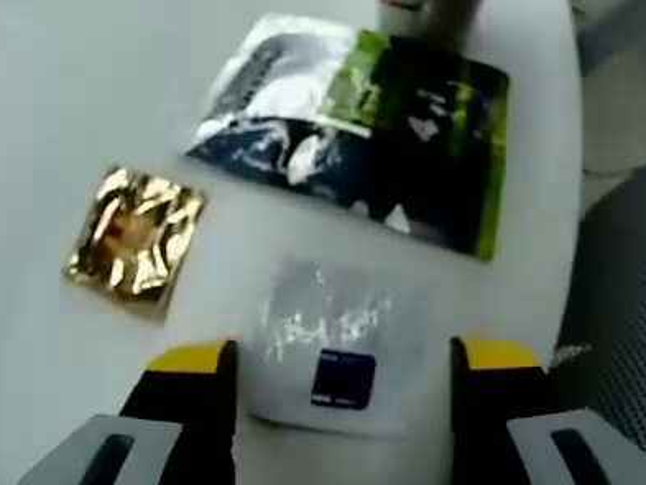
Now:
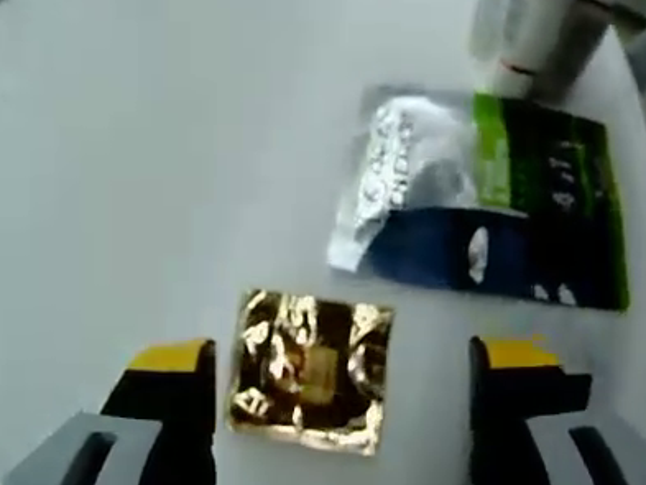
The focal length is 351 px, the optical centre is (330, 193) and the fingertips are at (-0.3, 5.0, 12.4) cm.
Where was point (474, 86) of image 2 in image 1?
[365, 25]
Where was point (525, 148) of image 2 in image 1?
[389, 76]
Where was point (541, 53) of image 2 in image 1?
out of view
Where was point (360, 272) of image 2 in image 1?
[198, 162]
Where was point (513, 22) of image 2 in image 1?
out of view
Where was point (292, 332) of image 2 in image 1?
[124, 201]
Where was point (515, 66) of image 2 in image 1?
out of view
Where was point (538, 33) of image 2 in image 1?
out of view
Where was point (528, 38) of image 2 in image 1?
out of view
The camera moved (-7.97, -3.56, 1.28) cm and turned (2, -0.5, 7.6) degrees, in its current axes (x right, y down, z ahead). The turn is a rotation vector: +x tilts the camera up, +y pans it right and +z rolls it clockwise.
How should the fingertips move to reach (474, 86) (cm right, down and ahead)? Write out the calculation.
Same point in image 1: (365, 25)
Lens distortion: too large to triangulate
Estimated depth ≈ 19.6 cm
Right of the camera ≈ 8.9 cm
Down from the camera ≈ -6.6 cm
Offset = (right, down, depth) − fingertips = (8.9, -6.6, 19.6) − (-0.3, 5.0, 12.4) = (9.2, -11.6, 7.2) cm
If I closed now, would that point be between the fingertips? no
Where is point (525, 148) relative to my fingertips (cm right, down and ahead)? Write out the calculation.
Same point in image 1: (389, 76)
Lens distortion: too large to triangulate
Estimated depth ≈ 17.0 cm
Right of the camera ≈ 10.7 cm
Down from the camera ≈ -2.5 cm
Offset = (right, down, depth) − fingertips = (10.7, -2.5, 17.0) − (-0.3, 5.0, 12.4) = (11.0, -7.5, 4.6) cm
If I closed now, would that point be between the fingertips? no
